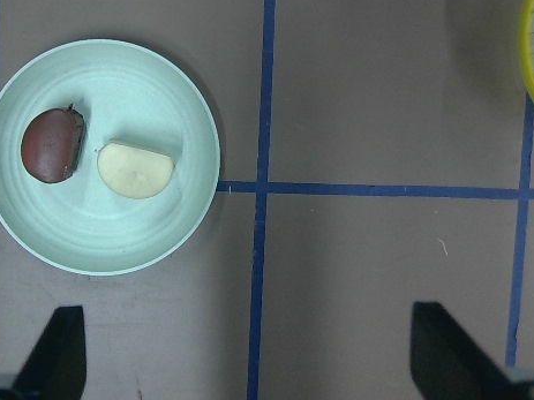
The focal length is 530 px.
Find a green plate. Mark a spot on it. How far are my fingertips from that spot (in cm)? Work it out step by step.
Where the fingertips would meet: pixel (243, 316), depth ≈ 16.0 cm
Green plate: pixel (134, 97), depth ≈ 46.8 cm
Ahead = object depth - fingertip depth = 46.8 - 16.0 = 30.8 cm
Right of the fingertips ≈ -7.3 cm
Down from the fingertips ≈ -8.0 cm
Straight-line distance = sqrt(ahead^2 + right^2 + down^2) = sqrt(30.8^2 + (-7.3)^2 + (-8.0)^2) = 32.6 cm
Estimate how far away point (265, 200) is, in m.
0.481
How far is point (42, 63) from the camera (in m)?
0.446
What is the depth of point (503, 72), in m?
0.481
